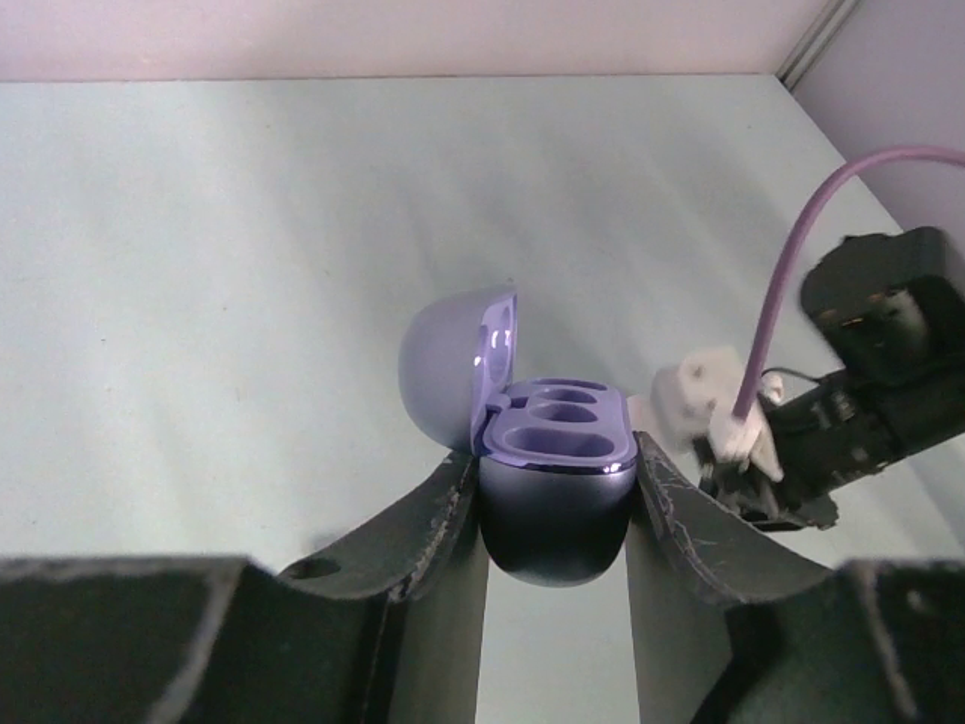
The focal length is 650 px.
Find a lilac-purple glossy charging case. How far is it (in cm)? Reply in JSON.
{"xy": [545, 429], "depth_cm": 11.6}
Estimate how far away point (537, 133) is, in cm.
66.0
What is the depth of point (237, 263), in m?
0.457
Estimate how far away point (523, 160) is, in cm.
63.1
